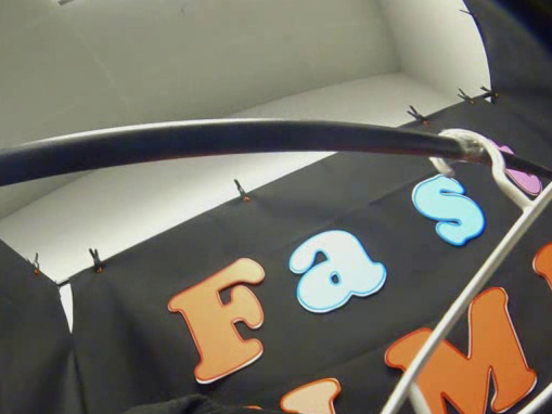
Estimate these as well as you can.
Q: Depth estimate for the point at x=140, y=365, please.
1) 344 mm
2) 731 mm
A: 2
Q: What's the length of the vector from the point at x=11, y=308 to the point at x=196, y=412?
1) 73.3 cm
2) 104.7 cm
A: 1
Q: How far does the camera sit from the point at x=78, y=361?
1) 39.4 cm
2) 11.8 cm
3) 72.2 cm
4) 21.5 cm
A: 3
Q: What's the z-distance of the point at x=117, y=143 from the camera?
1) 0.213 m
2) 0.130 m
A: 2
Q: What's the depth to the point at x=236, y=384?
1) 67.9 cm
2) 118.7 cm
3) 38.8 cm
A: 1
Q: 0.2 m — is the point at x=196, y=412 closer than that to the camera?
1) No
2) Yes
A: 2
